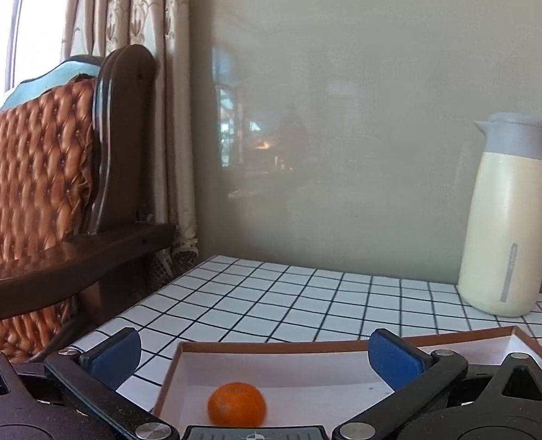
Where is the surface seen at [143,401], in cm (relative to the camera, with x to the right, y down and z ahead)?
(-10.6, 15.1, 25.0)

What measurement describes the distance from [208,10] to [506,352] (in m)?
0.73

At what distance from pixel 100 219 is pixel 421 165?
20.53 inches

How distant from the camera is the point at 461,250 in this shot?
524 millimetres

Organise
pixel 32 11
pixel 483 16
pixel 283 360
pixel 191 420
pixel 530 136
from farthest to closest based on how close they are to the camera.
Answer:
pixel 32 11 > pixel 483 16 > pixel 530 136 > pixel 283 360 > pixel 191 420

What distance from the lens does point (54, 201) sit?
513 mm

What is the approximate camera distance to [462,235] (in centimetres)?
52.0

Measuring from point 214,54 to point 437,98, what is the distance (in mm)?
412

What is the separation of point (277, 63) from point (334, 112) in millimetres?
136

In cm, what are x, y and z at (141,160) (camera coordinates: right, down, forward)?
(-24.0, -11.4, 61.4)

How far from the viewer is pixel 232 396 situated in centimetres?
21.6

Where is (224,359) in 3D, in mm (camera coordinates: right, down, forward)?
(-37, 112, 265)

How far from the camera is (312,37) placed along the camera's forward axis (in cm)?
54.9

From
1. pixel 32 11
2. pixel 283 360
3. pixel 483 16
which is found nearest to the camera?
pixel 283 360

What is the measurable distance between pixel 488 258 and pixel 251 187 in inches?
16.45

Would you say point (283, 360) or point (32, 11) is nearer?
point (283, 360)

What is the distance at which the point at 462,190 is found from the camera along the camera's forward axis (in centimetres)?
51.0

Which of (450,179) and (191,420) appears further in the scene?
(450,179)

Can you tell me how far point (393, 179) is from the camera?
549 mm

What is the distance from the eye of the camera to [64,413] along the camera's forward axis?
5.6cm

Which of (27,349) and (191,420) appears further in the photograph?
(27,349)

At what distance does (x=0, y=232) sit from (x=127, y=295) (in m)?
0.35

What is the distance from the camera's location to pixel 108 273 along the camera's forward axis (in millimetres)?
453
